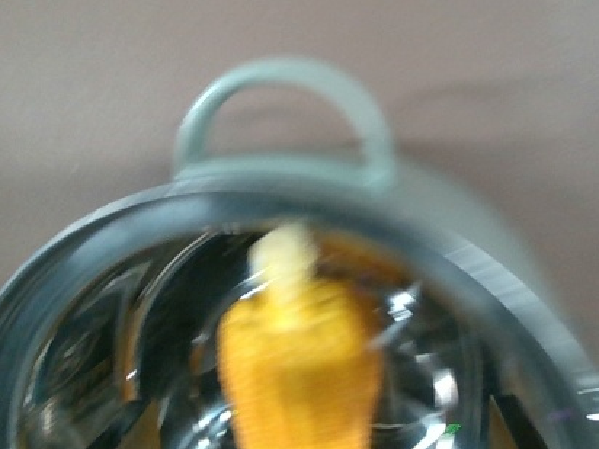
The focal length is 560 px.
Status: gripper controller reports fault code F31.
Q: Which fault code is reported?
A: The reported fault code is F31.
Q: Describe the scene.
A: A blurry view looks down at a shiny metal bowl with a yellow object with a pale tip inside it. Behind the bowl is a pale green item with a looped handle. They rest on a plain brownish surface.
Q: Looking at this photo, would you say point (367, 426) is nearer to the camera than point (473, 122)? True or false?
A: True.
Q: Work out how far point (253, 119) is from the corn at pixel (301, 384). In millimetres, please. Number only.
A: 162
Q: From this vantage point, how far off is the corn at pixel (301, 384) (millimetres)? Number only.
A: 189
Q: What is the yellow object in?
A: A shiny metal bowl
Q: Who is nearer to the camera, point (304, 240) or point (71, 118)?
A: point (304, 240)
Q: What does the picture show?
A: A blurred close-up of a yellow item in a shiny metal bowl, with a pale green handle behind it.
